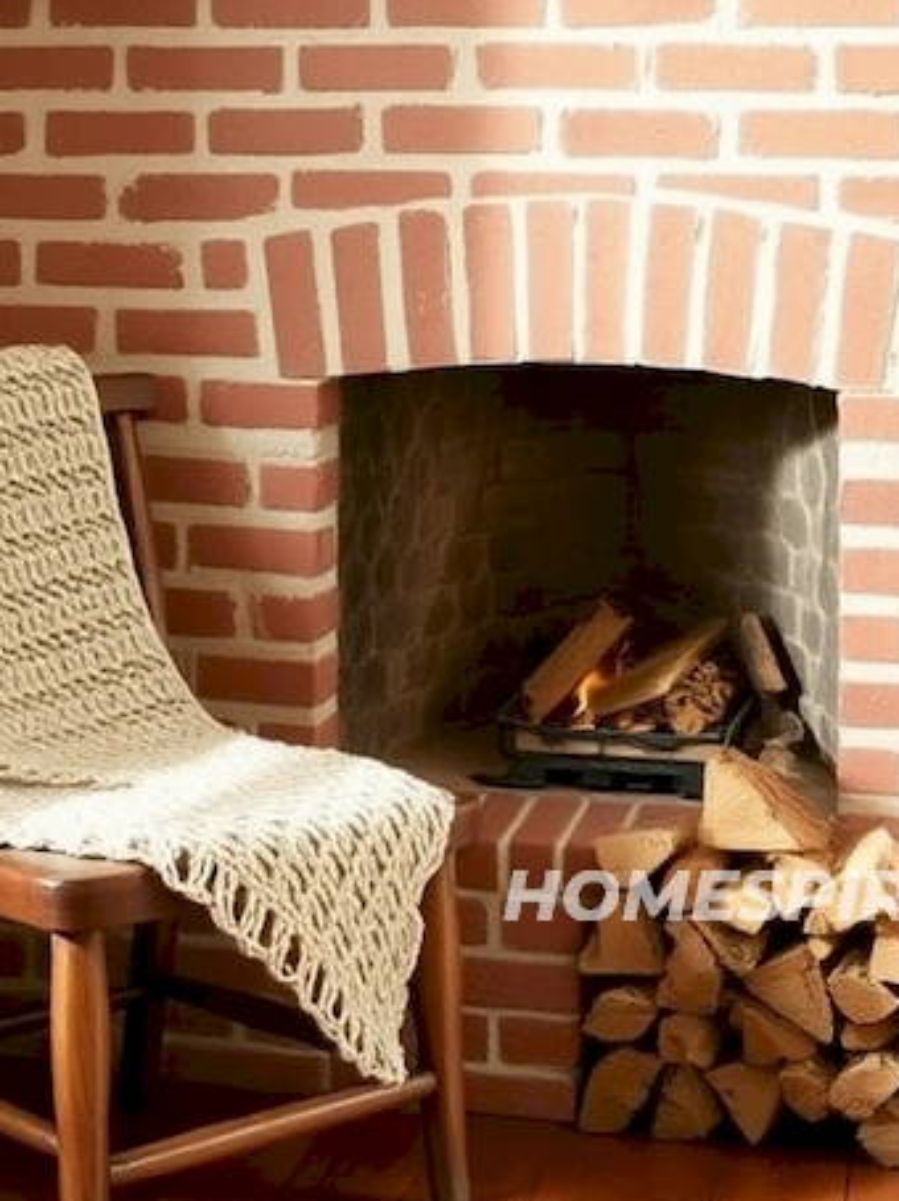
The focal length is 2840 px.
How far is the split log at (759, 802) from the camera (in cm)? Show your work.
Endpoints: (698, 826), (836, 826)
Real span ≈ 15.1 cm
Span in the image = 836 − 698 = 138 px
Distance from the camera = focal length × real span / span in the image = 2840 × 15.1 / 138 = 310.8 cm
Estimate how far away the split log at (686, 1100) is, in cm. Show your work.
Endpoints: (686, 1065), (686, 1143)
Real span ≈ 8.6 cm
Span in the image = 1143 − 1065 = 78 px
Distance from the camera = focal length × real span / span in the image = 2840 × 8.6 / 78 = 313.1 cm
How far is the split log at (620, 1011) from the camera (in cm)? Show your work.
Endpoints: (584, 1015), (658, 1015)
Real span ≈ 8.2 cm
Span in the image = 658 − 584 = 74 px
Distance from the camera = focal length × real span / span in the image = 2840 × 8.2 / 74 = 314.7 cm
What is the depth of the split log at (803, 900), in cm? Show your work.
Endpoints: (804, 857), (804, 931)
Real span ≈ 8.0 cm
Span in the image = 931 − 857 = 74 px
Distance from the camera = focal length × real span / span in the image = 2840 × 8.0 / 74 = 307.0 cm
